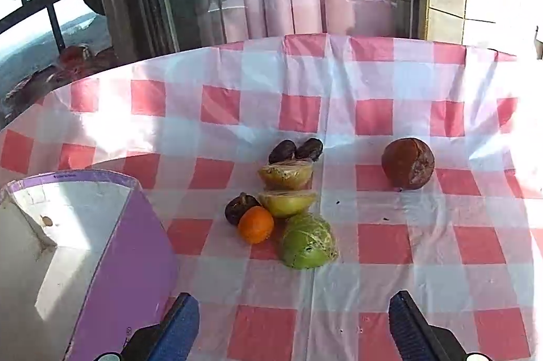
<question>If someone who confuses left with right were asked to point at the object on the right here, which would they point at, the dark fruit seen at (408, 163) or the small orange seen at (257, 221)?</question>
<answer>the small orange</answer>
<question>Should I advise someone starting from the dark fruit seen at (408, 163) to search to the left in the image for the small orange seen at (257, 221)?</question>
<answer>yes</answer>
